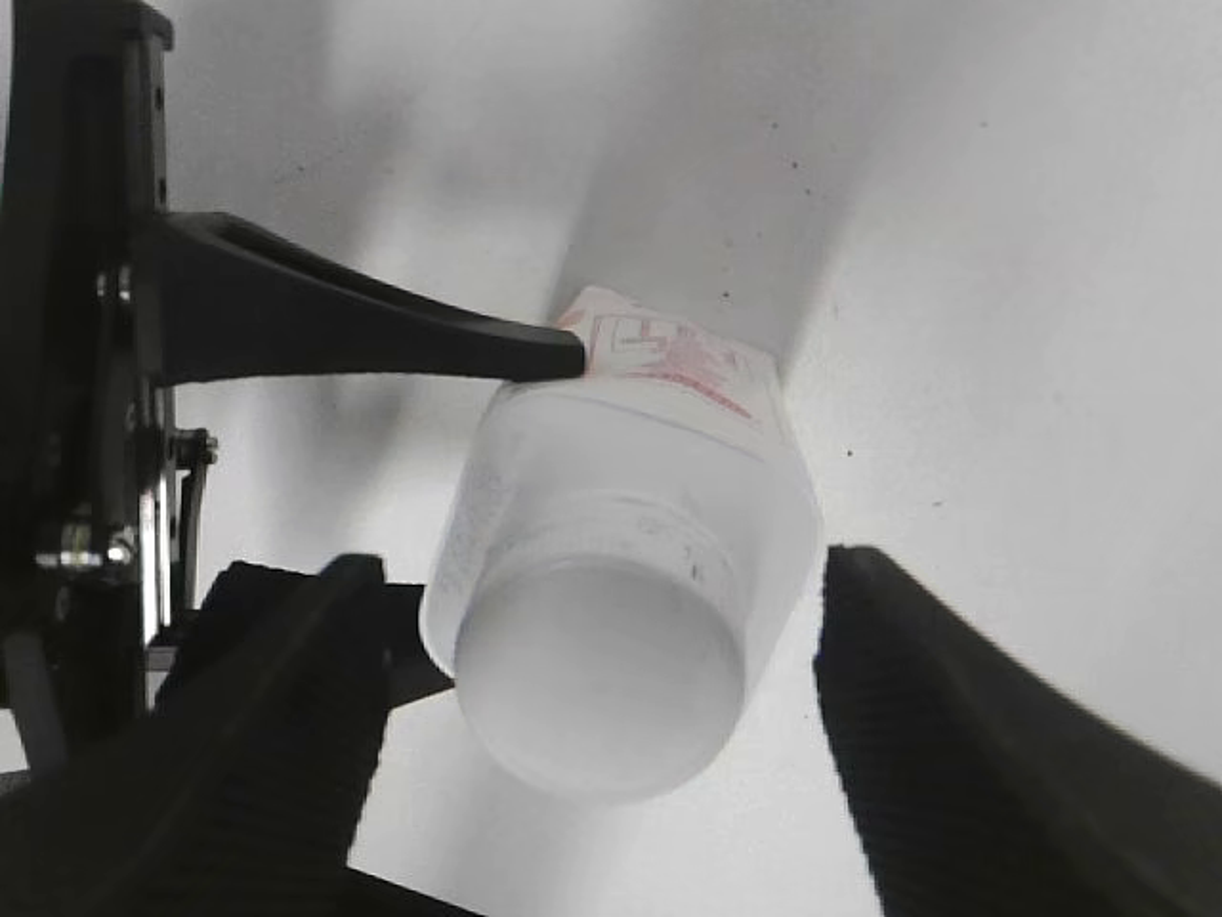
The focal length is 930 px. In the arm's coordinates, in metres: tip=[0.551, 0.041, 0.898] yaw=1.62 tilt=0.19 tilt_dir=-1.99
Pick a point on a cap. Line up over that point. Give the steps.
Cap: pixel (598, 675)
Spot straight below the gripper: (606, 620)
Gap right in the image ≈ 0.000 m
Gap up in the image ≈ -0.004 m
Image right, in the arm's axes = (cos(yaw), sin(yaw)) = (cos(1.62), sin(1.62)) = (-0.049, 0.999)
Image up, in the arm's axes = (-sin(yaw), cos(yaw)) = (-0.999, -0.049)
Move = gap right × image right + gap up × image up = 0.000 × (-0.049, 0.999) + (-0.004) × (-0.999, -0.049) = (0.004, 0.000) m
New position = tip + move = (0.551, 0.041) + (0.004, 0.000) = (0.555, 0.041) m
Distance to move = √(0.004² + 0.000²) = 0.004 m
Lined up before the move (within 0.02 m)? 0.004 < 0.02, so yes
